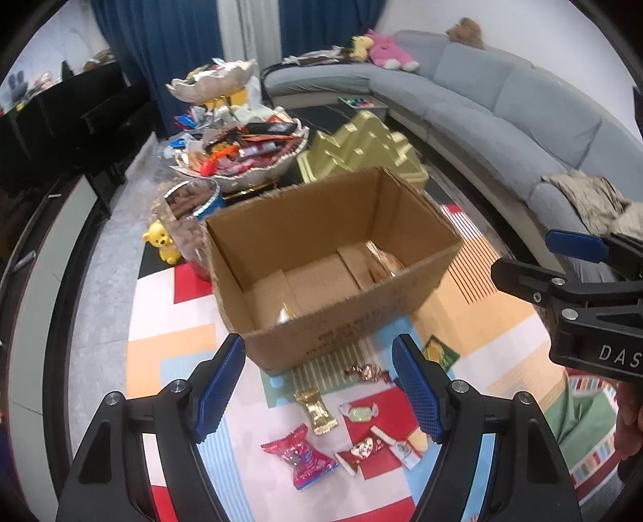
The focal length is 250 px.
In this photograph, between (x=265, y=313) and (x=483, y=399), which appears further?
(x=265, y=313)

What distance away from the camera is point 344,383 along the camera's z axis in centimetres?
28.5

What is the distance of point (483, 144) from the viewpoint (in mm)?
738

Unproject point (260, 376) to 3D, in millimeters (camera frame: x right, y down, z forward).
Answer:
(-75, 134, 293)

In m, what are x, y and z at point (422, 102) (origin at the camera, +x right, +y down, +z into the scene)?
(0.559, -0.921, 1.011)

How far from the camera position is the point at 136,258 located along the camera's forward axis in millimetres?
968

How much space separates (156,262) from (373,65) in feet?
7.463

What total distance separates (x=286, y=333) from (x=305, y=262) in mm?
196

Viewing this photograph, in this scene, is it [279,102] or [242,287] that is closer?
[242,287]

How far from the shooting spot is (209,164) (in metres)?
0.385

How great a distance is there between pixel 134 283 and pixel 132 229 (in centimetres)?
43.5

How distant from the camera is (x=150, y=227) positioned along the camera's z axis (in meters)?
0.359

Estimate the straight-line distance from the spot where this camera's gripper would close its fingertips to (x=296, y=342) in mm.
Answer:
91

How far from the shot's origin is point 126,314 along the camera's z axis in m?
0.801

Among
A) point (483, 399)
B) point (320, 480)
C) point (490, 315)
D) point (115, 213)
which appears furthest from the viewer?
point (115, 213)

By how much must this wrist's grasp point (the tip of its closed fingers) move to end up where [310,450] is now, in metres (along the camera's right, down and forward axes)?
(-0.009, 0.158, 0.088)

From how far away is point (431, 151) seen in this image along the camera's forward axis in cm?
127.6

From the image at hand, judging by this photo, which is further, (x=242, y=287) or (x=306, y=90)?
(x=306, y=90)

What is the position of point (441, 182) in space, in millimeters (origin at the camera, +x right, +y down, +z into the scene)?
(671, -493, 1164)

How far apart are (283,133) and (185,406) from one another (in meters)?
0.484

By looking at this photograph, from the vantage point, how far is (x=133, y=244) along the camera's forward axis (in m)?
1.029

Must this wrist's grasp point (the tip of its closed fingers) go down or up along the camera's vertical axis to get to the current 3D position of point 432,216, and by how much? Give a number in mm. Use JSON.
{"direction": "up", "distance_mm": 98}

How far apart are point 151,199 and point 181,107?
2.202 m

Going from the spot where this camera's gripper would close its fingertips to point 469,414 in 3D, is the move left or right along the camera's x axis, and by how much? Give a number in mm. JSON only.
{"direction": "right", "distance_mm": 49}

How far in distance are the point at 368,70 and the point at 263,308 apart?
6.453 ft

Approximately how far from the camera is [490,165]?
29.20 inches

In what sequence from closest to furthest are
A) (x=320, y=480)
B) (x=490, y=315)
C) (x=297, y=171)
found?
(x=320, y=480)
(x=490, y=315)
(x=297, y=171)
